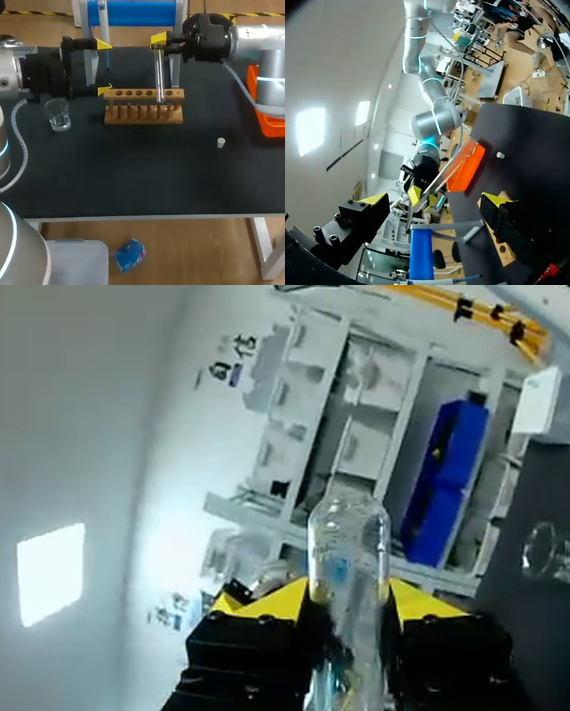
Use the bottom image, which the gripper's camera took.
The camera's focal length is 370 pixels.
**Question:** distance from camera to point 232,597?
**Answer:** around 31.8 cm

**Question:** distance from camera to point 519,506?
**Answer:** around 57.3 cm

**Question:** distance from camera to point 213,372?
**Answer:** around 243.6 cm

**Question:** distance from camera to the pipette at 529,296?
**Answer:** around 18.2 cm

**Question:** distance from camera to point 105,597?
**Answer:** around 271.8 cm

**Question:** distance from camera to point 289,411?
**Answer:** around 188.9 cm

